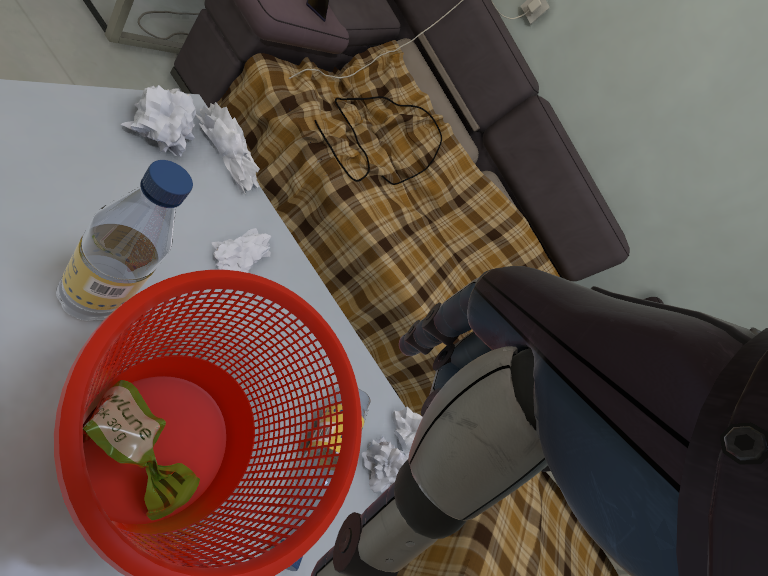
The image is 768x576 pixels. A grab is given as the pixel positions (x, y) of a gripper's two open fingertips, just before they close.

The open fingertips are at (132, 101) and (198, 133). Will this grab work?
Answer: Yes

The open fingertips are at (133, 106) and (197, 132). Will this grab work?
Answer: Yes

